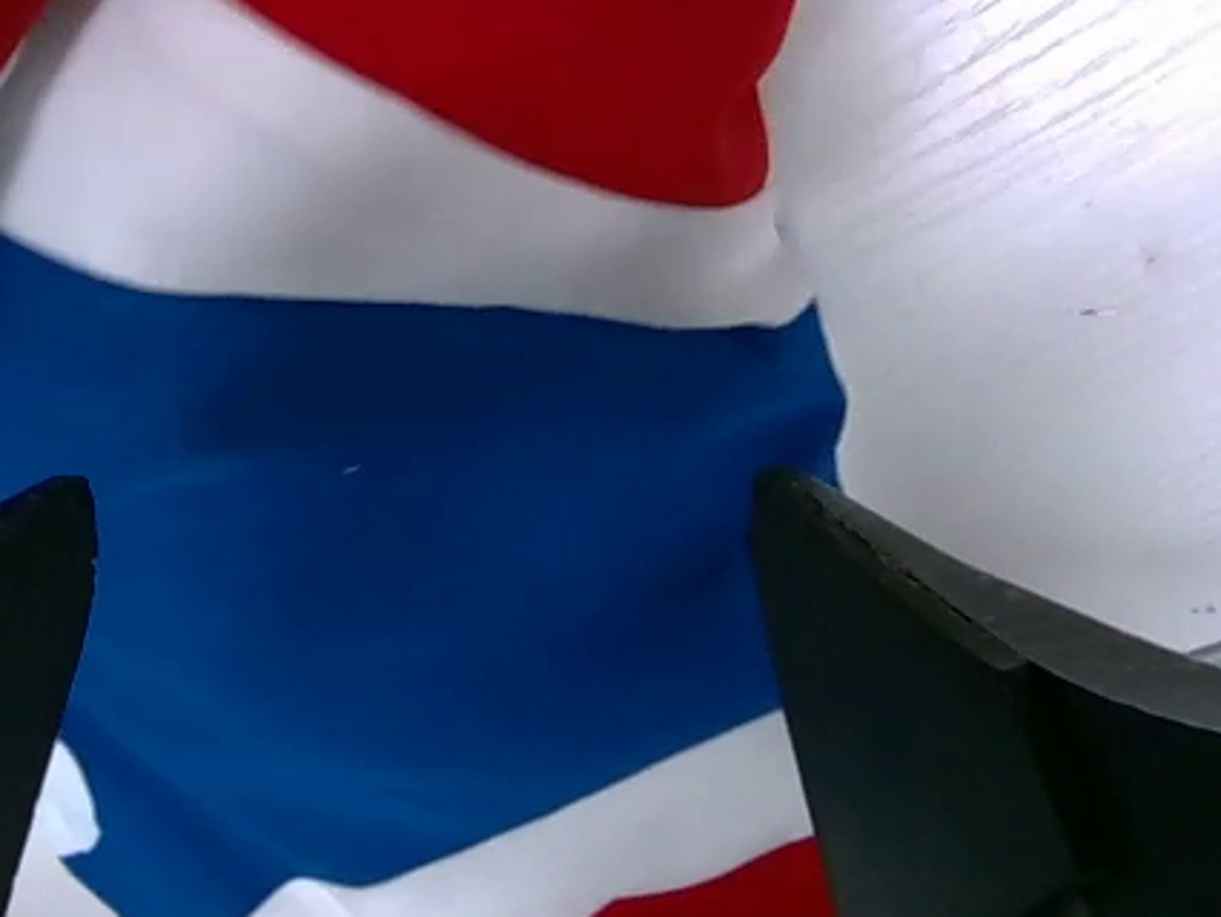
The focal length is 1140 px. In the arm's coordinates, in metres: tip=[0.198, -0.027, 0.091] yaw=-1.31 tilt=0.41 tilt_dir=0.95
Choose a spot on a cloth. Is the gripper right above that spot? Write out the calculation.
Cloth: pixel (293, 181)
Where the gripper would land: (478, 371)
Gap right in the picture ≈ -0.022 m
Gap up in the picture ≈ 0.035 m
Picture right, in the arm's axes = (cos(yaw), sin(yaw)) = (cos(-1.31), sin(-1.31)) = (0.258, -0.966)
Picture up, in the arm's axes = (-sin(yaw), cos(yaw)) = (0.966, 0.258)
Move = gap right × picture right + gap up × picture up = -0.022 × (0.258, -0.966) + 0.035 × (0.966, 0.258) = (0.028, 0.030) m
Target = tip + move = (0.198, -0.027) + (0.028, 0.030) = (0.226, 0.003) m
Distance to move = √(0.028² + 0.030²) = 0.041 m
Lined up (within 0.02 m)? 0.041 ≥ 0.02, so no
